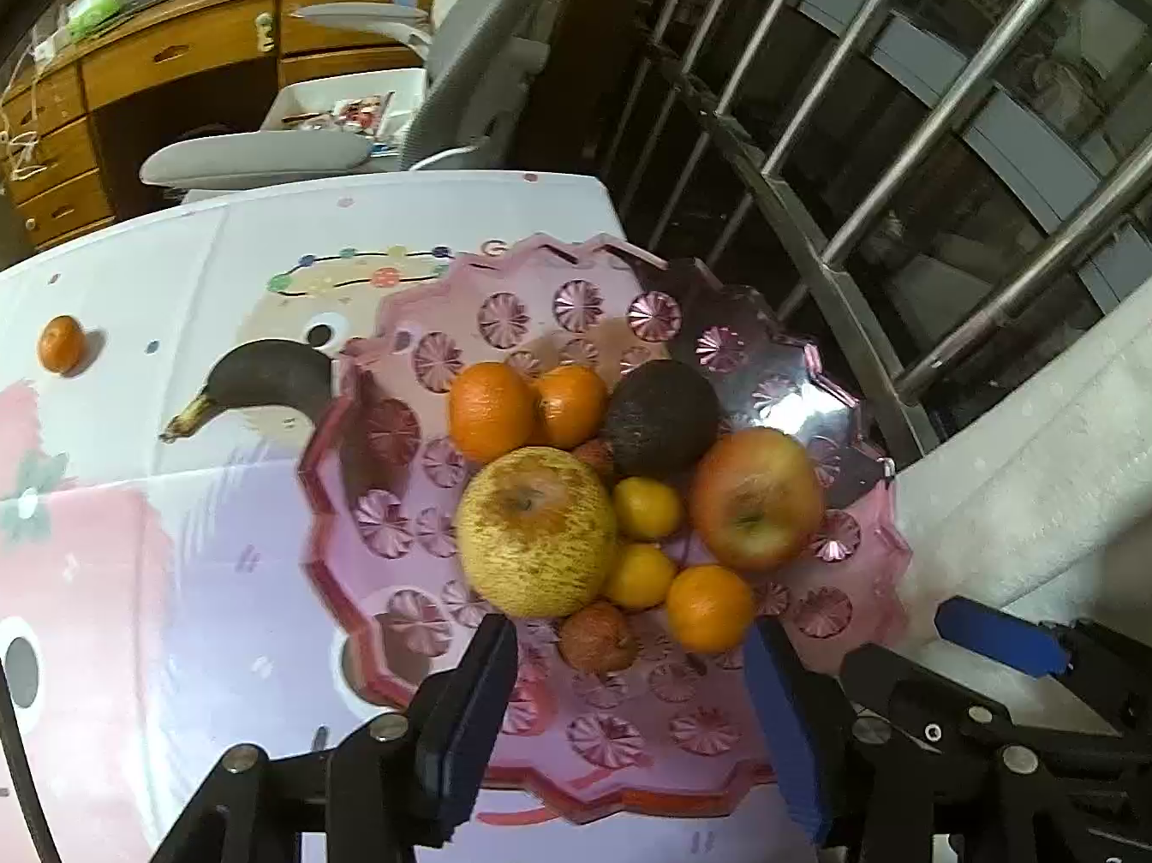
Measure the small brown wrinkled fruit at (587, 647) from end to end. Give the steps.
True size ≈ 3.0 cm
Edges: (565, 660), (628, 625)
Apparent size = √((628 − 565)² + (660 − 625)²) = 72 px
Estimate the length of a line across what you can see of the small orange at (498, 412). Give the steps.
True size ≈ 3.8 cm
Edges: (448, 412), (535, 412)
Apparent size = 535 − 448 = 87 px
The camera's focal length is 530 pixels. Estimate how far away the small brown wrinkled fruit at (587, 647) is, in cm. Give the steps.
Depth = focal length × true size ÷ apparent size = 530 × 3.0 ÷ 72 = 22.1 cm
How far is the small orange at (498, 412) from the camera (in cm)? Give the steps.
Depth = focal length × true size ÷ apparent size = 530 × 3.8 ÷ 87 = 23.1 cm
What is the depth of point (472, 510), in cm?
20.2
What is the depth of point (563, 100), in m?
0.675
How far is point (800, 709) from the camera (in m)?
0.083
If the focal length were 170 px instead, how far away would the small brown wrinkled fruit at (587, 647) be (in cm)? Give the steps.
Depth = focal length × true size ÷ apparent size = 170 × 3.0 ÷ 72 = 7.1 cm
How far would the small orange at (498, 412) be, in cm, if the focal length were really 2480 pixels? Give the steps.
Depth = focal length × true size ÷ apparent size = 2480 × 3.8 ÷ 87 = 108.3 cm
